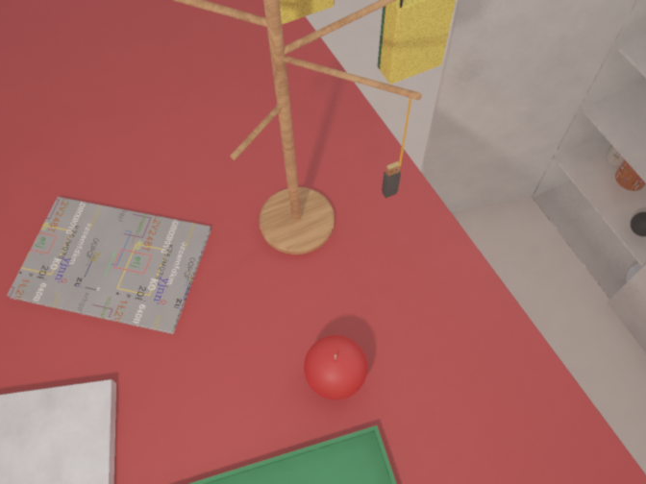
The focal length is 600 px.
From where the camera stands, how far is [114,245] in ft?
2.90

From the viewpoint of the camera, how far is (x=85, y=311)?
0.83 meters

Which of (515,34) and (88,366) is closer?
(88,366)

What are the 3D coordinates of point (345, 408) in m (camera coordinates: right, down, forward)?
(0.029, 0.215, 0.774)

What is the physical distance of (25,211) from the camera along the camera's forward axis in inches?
36.46

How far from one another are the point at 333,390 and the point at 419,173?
387mm

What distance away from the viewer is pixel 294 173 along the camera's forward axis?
2.573 feet

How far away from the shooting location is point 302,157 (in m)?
0.96

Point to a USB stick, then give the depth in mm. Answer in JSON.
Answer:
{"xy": [391, 180], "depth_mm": 569}

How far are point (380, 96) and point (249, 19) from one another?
1637mm

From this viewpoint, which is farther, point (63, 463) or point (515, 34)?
point (515, 34)

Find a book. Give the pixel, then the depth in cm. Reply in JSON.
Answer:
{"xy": [112, 264], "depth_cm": 86.9}

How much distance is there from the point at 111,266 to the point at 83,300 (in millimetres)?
62

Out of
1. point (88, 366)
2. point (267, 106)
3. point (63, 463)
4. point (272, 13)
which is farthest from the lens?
point (267, 106)

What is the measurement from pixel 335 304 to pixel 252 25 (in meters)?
0.58

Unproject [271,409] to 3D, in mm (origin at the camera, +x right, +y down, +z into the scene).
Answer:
(-66, 217, 775)

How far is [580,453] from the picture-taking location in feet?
2.44

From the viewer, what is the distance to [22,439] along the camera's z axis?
2.436 ft

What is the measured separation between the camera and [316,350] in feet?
2.43
